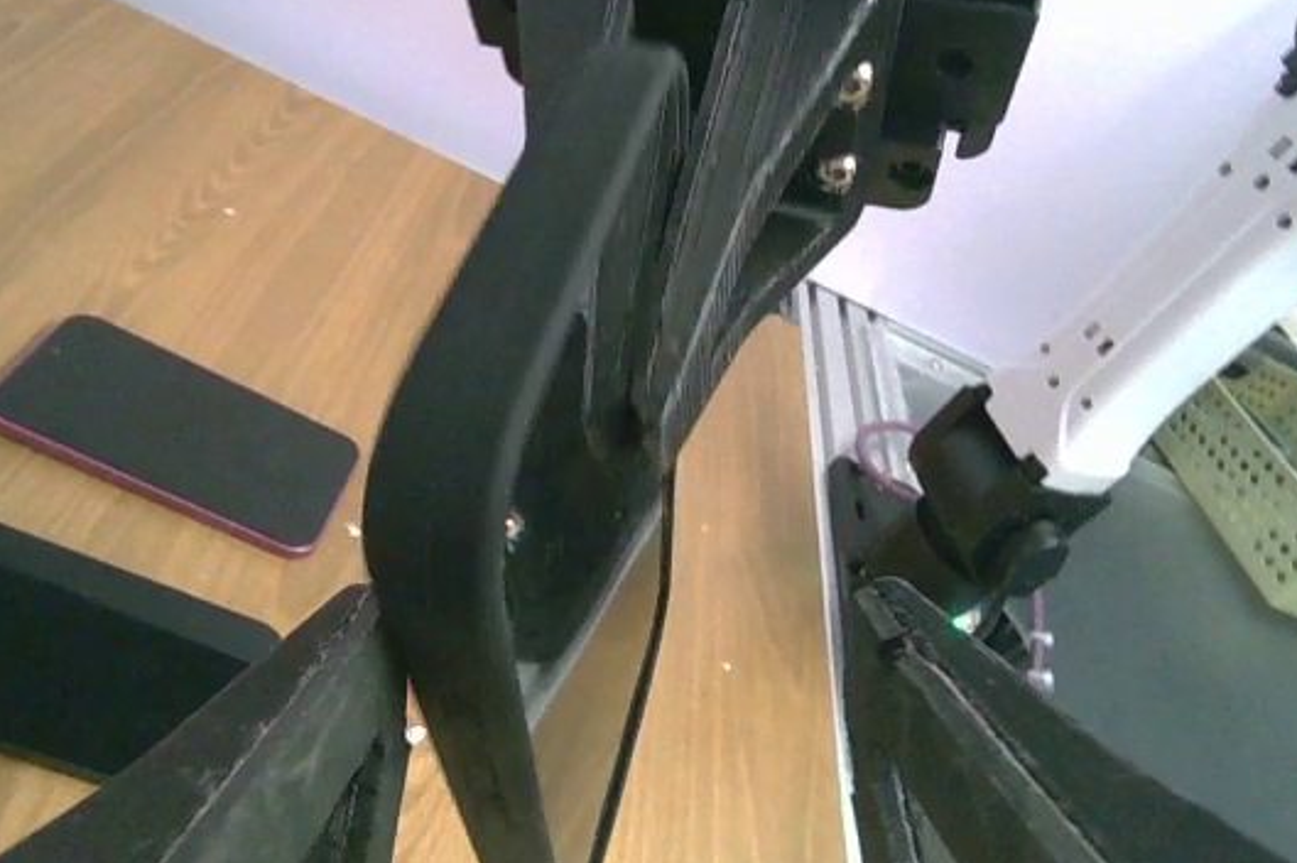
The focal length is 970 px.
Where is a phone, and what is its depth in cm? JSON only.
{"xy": [96, 398], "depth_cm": 41.0}
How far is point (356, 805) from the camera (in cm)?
8.2
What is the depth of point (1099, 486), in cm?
45.7
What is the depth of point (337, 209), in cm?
59.4
